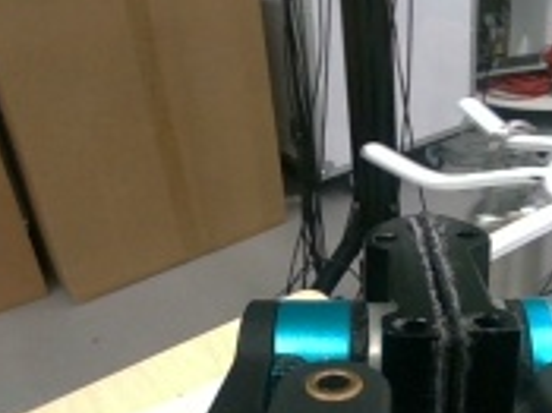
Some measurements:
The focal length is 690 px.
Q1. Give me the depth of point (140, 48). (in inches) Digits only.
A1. 75.9

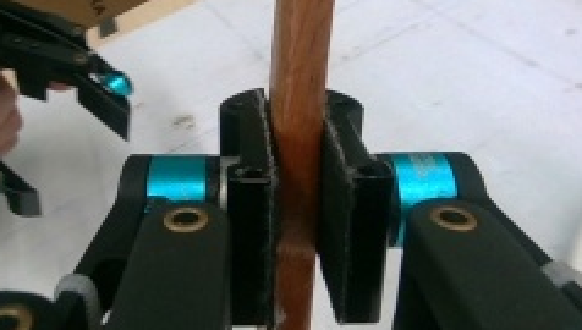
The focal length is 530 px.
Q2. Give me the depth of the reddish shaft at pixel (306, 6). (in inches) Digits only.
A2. 3.2

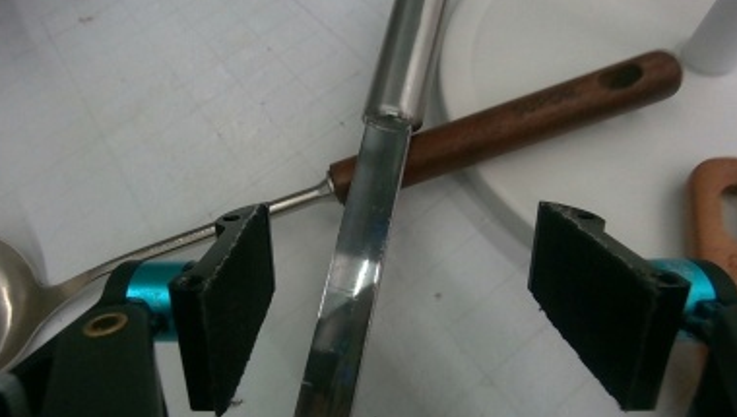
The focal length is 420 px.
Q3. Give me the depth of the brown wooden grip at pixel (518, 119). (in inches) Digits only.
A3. 5.7

